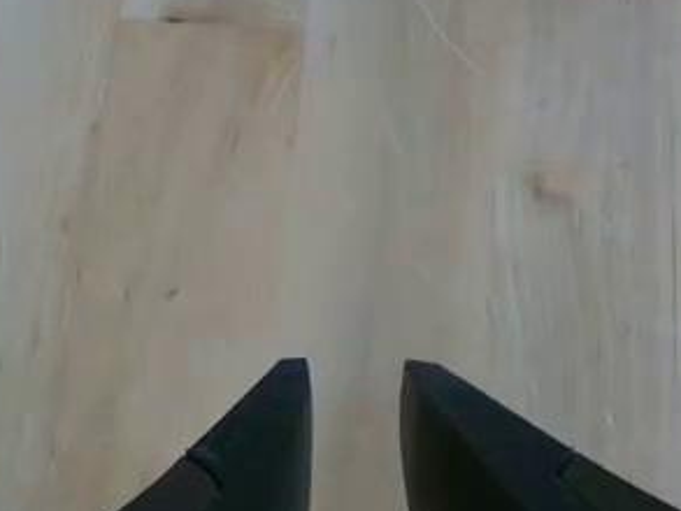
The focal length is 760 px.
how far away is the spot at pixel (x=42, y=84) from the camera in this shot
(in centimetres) 16.9 cm, roughly.
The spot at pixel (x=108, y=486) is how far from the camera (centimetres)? That's 14.8 cm.
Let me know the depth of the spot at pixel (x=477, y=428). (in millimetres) Approximately 83 mm.
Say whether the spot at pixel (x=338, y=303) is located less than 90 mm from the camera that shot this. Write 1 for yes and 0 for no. 0
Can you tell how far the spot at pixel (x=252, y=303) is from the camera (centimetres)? 15.8 cm or so.
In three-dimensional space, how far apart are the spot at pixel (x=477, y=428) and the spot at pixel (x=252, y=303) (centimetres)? roughly 8.2 cm
